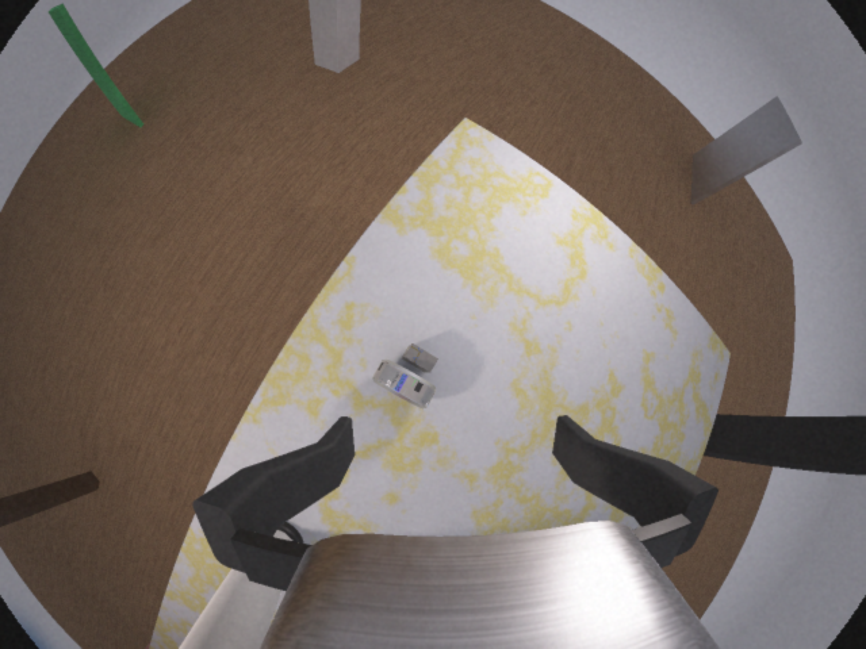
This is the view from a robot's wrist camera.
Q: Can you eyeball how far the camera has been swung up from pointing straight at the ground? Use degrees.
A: 13
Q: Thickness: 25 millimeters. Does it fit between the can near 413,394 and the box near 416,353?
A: No
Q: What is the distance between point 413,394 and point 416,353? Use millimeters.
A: 59
